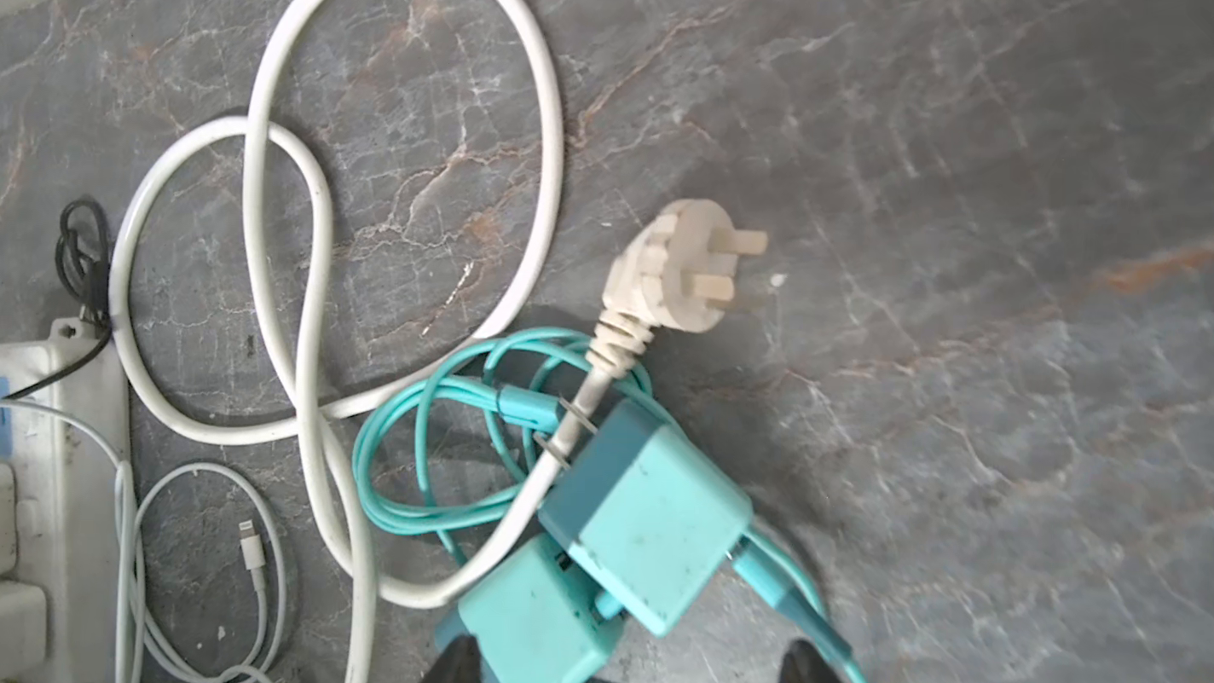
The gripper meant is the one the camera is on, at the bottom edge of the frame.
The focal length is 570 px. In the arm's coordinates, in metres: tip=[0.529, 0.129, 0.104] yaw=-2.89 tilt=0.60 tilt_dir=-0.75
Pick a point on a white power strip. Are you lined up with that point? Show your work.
White power strip: pixel (61, 469)
Where the gripper would land if lowered straight down: (695, 561)
Error right in the picture: about -0.289 m
Error up in the picture: about 0.001 m
Picture right, in the arm's axes = (cos(yaw), sin(yaw)) = (cos(-2.89), sin(-2.89)) = (-0.969, -0.249)
Picture up, in the arm's axes = (-sin(yaw), cos(yaw)) = (0.249, -0.969)
Move = error right * picture right + error up * picture up = -0.289 * (-0.969, -0.249) + 0.001 * (0.249, -0.969) = (0.280, 0.071) m
Goal = tip + move = (0.529, 0.129) + (0.280, 0.071) = (0.809, 0.200) m
Length of the move = sqrt(0.280^2 + 0.071^2) = 0.289 m
Lined up (within 0.02 m)? 0.289 >= 0.02, so no
